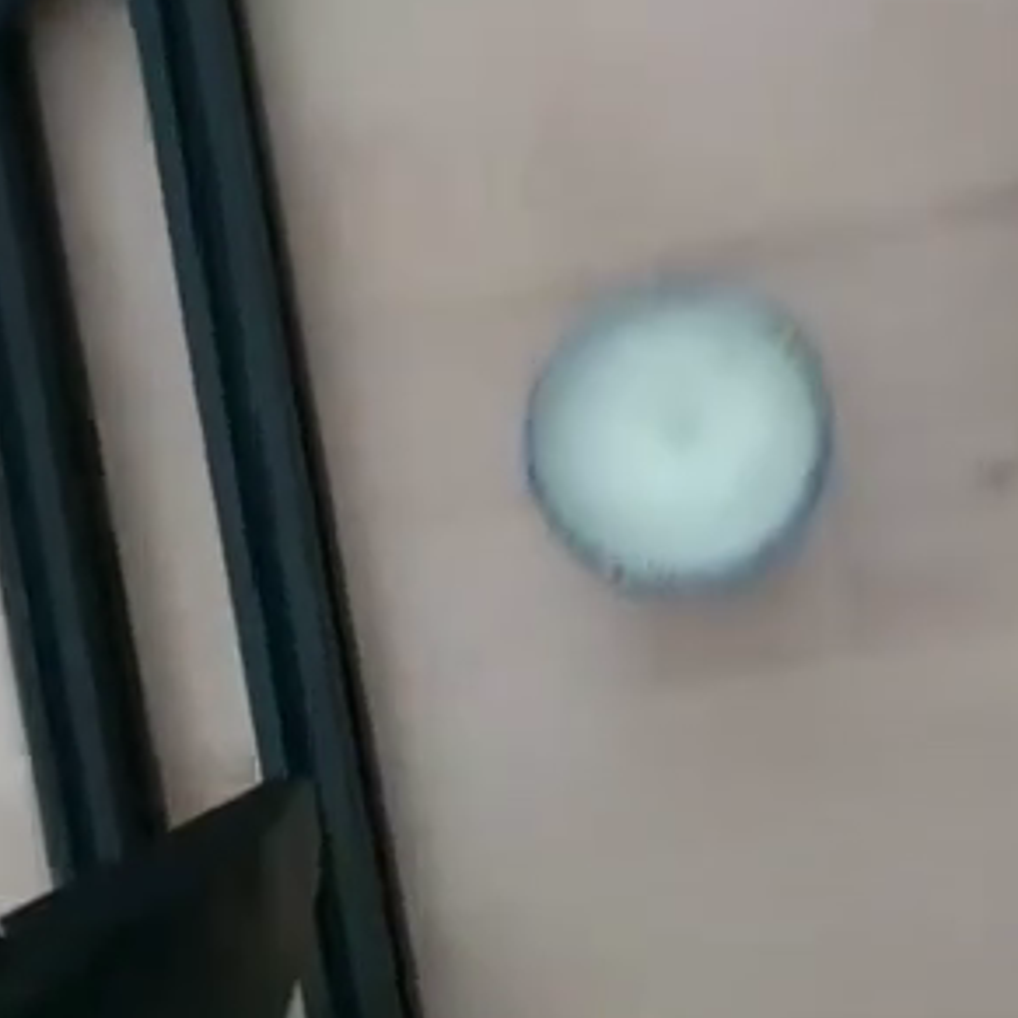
The small round white candle has a width of 5.9 centimetres.
